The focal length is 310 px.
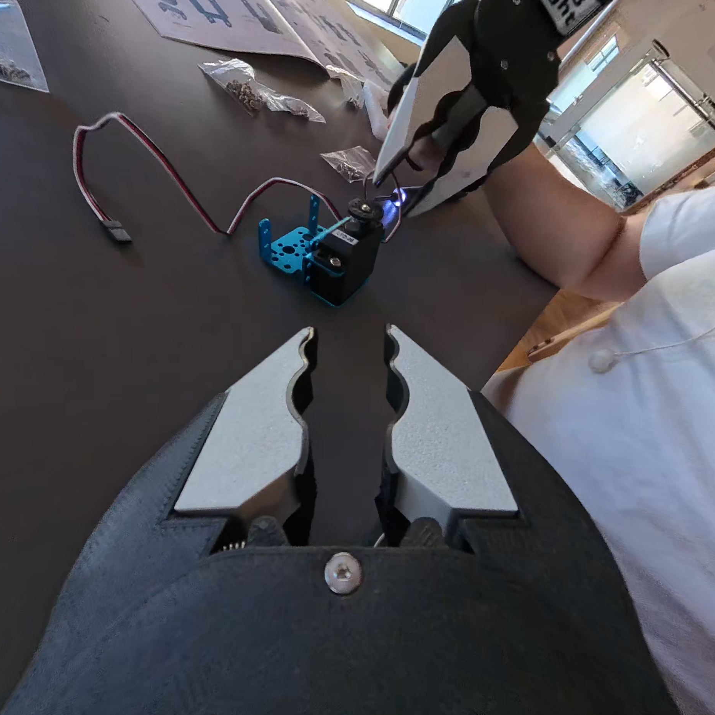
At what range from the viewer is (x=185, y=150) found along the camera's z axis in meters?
0.207

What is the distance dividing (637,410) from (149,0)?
49.1 centimetres

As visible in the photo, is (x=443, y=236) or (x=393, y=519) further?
(x=443, y=236)

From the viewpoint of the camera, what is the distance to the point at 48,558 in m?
0.096

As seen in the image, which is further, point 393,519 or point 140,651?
point 393,519

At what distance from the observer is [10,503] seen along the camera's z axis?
0.320ft

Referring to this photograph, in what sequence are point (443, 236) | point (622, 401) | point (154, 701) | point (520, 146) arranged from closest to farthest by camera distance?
1. point (154, 701)
2. point (622, 401)
3. point (520, 146)
4. point (443, 236)

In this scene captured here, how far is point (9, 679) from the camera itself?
0.083m

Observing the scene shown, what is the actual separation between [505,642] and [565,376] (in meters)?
0.231

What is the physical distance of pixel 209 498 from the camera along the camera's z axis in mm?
65

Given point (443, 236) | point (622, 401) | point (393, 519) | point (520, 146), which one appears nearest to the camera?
point (393, 519)

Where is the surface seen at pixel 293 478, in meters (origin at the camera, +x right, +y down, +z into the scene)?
(-0.015, 0.027, 0.070)

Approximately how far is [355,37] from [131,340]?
0.662 m

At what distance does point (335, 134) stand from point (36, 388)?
33.9 centimetres

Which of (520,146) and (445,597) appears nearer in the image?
(445,597)

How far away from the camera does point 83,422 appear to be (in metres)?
0.116

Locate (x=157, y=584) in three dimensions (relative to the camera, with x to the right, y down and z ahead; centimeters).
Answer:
(-3.4, 3.8, 5.2)

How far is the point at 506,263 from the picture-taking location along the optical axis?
1.291 feet

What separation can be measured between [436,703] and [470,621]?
1.0cm

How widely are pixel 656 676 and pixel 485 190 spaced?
1.357 feet

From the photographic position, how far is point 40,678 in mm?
43

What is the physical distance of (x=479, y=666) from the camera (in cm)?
4.1

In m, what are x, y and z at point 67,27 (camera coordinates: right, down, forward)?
(-0.195, -0.222, 0.205)
